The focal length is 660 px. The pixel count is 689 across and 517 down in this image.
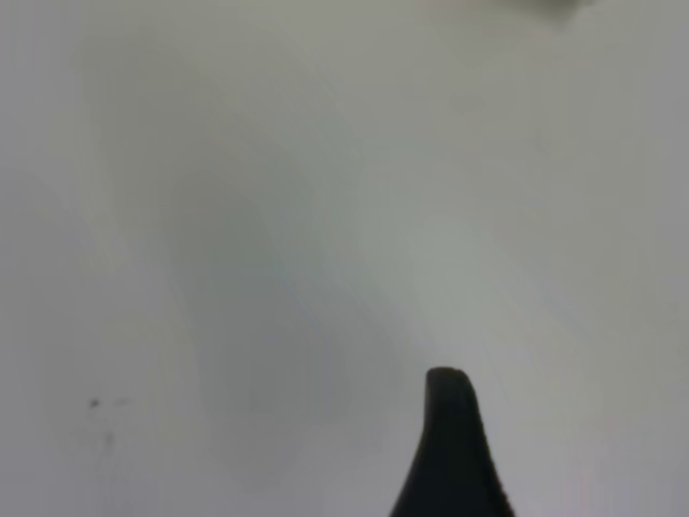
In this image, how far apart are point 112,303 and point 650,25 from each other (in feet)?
1.147

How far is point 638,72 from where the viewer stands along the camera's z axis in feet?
1.272

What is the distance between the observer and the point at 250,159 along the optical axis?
38.6 centimetres

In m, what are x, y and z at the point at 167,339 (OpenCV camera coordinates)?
(-0.104, 0.041, 0.372)

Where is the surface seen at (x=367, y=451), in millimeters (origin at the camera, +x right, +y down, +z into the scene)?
(9, 103, 366)

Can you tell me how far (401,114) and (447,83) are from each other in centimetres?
3.4

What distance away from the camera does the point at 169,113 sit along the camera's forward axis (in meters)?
0.389

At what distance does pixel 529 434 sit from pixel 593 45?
22.8 cm

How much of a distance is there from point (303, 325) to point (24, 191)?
0.585ft

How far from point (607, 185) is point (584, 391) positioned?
11.9cm

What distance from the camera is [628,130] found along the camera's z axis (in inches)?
15.31

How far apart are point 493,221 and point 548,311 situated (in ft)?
0.197

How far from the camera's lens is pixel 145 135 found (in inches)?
15.25

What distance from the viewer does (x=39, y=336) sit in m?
0.372

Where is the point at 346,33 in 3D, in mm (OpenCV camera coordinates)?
(-3, -139, 397)

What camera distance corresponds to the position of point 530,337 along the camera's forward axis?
0.374m

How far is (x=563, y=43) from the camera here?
15.44 inches

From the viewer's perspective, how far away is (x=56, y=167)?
385 mm
